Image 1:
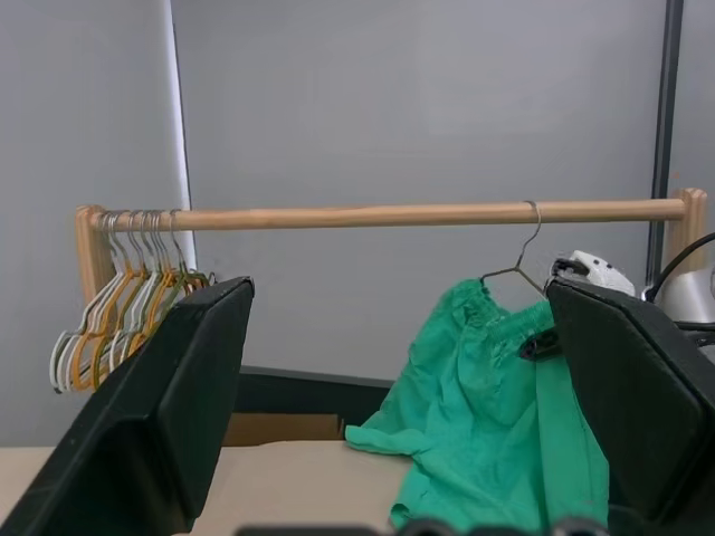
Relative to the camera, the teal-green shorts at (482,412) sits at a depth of 55.2 centimetres.
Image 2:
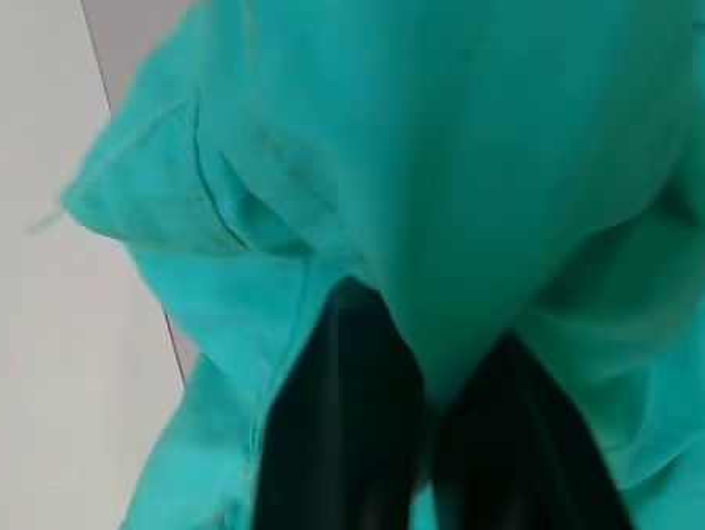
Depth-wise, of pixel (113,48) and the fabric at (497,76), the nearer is the fabric at (497,76).
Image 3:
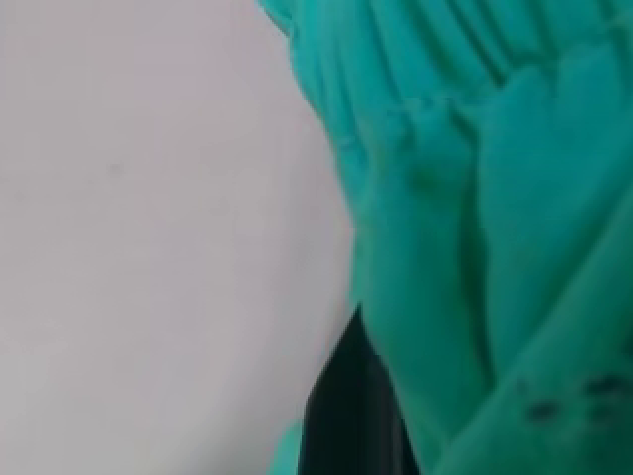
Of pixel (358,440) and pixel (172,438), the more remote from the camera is pixel (172,438).
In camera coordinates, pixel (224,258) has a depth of 26.1 centimetres.
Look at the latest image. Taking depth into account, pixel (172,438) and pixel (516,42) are 20.1 centimetres apart.
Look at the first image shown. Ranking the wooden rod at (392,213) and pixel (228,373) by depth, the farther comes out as the wooden rod at (392,213).
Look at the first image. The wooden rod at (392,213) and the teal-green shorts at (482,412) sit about 27.7 centimetres from each other.
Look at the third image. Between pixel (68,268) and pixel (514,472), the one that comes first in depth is pixel (514,472).
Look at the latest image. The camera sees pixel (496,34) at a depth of 6.6 centimetres.
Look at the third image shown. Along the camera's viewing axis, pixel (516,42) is 6.5 centimetres out.
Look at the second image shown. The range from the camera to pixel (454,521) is 7.1 centimetres.
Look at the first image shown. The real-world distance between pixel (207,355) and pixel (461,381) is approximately 53.7 centimetres.
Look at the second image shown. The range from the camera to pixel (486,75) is 6.0 centimetres.
